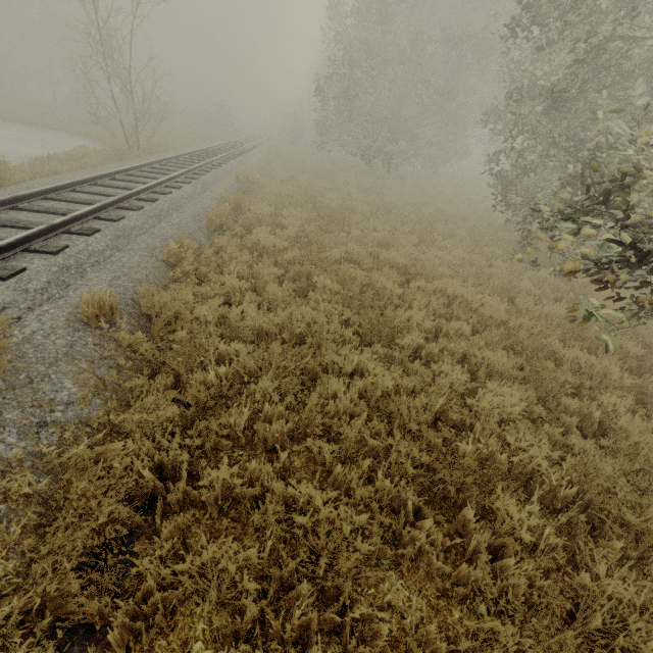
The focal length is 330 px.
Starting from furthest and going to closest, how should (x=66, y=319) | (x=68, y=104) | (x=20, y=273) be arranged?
(x=68, y=104)
(x=20, y=273)
(x=66, y=319)

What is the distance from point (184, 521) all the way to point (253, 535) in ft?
1.94

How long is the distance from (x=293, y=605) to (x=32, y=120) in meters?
34.5

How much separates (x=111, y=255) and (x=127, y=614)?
17.8 ft

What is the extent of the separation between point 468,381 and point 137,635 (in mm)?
4292

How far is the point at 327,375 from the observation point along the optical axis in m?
4.40

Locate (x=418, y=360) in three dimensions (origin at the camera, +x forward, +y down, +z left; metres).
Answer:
(4.93, 0.52, -1.39)

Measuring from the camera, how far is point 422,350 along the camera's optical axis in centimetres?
519

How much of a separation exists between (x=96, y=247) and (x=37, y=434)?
3.97m

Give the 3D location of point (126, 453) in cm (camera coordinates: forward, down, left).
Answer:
(296, 115, 182)

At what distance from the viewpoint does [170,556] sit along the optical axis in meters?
2.58

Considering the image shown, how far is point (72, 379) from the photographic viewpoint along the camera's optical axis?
134 inches

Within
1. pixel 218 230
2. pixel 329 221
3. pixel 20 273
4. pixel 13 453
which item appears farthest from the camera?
pixel 329 221

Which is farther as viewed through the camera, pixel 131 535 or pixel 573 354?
pixel 573 354

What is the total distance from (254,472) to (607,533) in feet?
10.9

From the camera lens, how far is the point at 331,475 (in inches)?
122

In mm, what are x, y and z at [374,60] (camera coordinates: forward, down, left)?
(19250, -15671, -2857)

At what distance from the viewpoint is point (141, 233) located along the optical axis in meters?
6.88

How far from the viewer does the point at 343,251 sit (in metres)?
7.91

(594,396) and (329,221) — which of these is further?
(329,221)

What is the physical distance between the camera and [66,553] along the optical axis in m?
2.12

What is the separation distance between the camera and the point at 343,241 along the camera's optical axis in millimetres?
9094

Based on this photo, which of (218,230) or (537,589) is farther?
(218,230)
